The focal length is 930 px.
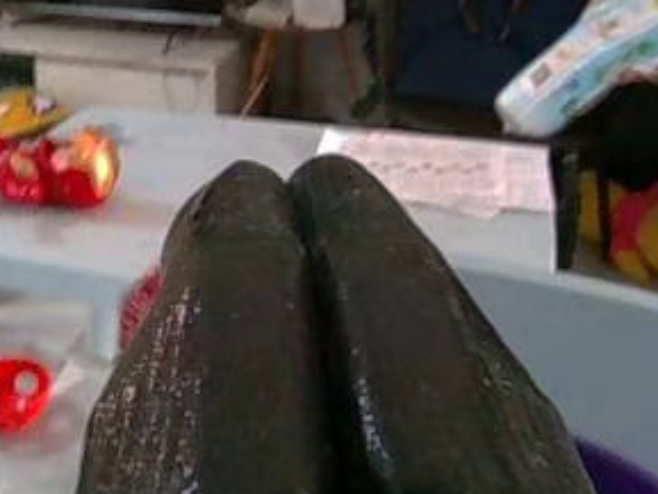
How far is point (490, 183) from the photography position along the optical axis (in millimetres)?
1199

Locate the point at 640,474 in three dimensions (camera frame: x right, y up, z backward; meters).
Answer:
(0.165, -0.120, -0.539)

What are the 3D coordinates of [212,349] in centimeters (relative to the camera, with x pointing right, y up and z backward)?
(-0.8, -0.7, -6.4)

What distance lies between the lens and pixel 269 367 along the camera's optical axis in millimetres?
63

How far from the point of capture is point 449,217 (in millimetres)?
1110

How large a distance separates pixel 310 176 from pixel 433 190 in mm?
1088

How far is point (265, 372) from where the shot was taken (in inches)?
2.48

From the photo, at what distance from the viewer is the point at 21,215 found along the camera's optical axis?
1.066m

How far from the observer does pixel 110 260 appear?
38.62 inches

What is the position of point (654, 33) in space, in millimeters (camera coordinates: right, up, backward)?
(486, 324, -1428)

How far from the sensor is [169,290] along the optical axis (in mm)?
72

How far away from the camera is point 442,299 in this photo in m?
0.072

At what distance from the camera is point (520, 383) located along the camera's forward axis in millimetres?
69
